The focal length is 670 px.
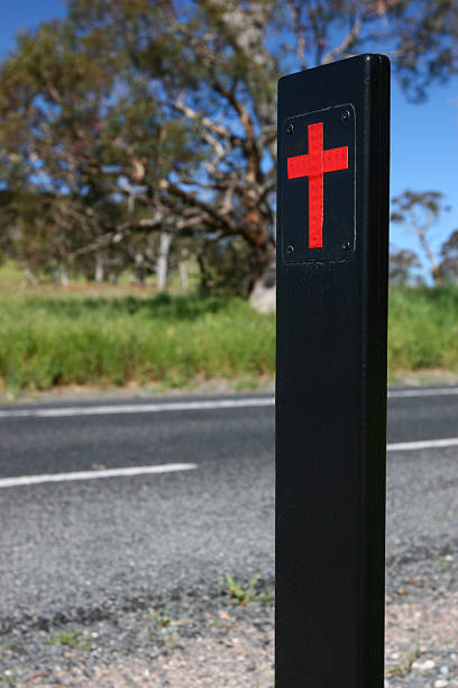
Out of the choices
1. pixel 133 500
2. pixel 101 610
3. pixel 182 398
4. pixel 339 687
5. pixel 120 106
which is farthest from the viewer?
pixel 120 106

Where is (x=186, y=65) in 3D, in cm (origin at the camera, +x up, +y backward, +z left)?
(709, -1703, 107)

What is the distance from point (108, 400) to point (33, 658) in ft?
21.8

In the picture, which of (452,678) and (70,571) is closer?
(452,678)

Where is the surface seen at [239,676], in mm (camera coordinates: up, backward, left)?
(-1239, -2492, -40)

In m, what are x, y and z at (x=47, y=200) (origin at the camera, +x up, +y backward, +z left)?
(3.96, -18.47, 5.02)

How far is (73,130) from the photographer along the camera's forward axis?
16734 mm

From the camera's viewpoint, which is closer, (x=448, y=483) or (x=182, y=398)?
(x=448, y=483)

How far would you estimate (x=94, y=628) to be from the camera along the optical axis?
2.85 m

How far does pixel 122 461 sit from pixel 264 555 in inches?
89.3

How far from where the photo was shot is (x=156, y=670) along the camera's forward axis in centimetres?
252

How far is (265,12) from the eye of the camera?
1777 centimetres

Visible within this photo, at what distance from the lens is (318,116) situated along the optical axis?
1.39m

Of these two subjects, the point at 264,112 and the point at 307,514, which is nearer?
the point at 307,514

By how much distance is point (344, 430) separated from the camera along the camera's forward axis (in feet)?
4.37

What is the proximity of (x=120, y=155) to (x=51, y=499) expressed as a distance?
1244 cm

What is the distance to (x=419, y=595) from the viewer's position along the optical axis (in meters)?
3.23

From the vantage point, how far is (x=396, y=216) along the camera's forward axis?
45.2 m

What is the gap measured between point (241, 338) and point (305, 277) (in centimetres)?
1070

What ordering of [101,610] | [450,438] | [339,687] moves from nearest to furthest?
[339,687], [101,610], [450,438]

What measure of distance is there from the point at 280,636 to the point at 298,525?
0.28 metres

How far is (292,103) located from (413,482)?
420 centimetres

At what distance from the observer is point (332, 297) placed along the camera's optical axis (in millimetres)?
1353
